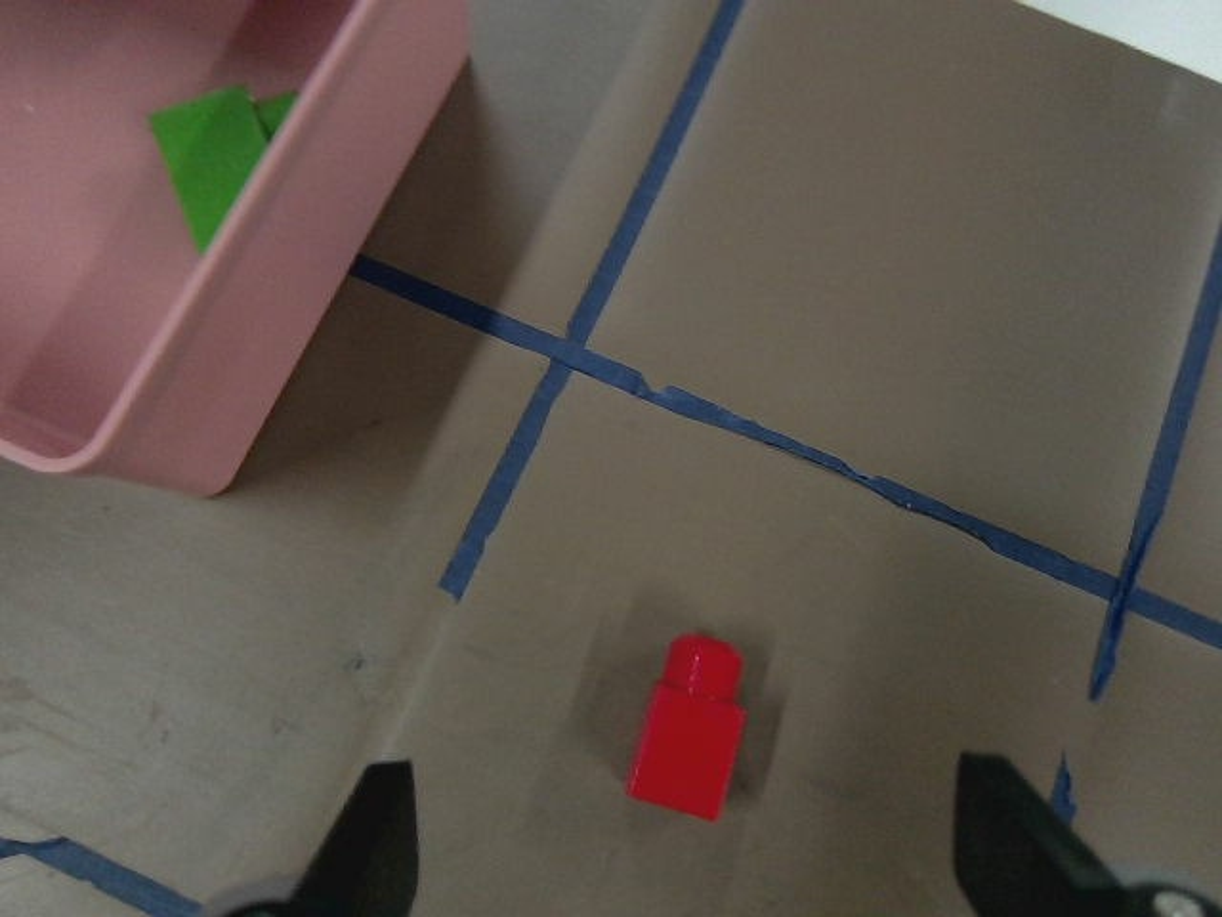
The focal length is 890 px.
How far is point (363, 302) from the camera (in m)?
0.353
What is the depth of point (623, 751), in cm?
32.0
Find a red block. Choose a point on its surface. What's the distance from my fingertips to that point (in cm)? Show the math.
Where the fingertips would meet: at (680, 778), depth ≈ 16.0 cm
Red block: at (694, 721), depth ≈ 29.0 cm
Ahead = object depth - fingertip depth = 29.0 - 16.0 = 13.0 cm
Right of the fingertips ≈ 1.4 cm
Down from the fingertips ≈ 2.8 cm
Total distance = √(ahead² + right² + down²) = √(13.0² + 1.4² + 2.8²) = 13.4 cm
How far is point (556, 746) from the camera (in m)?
0.319
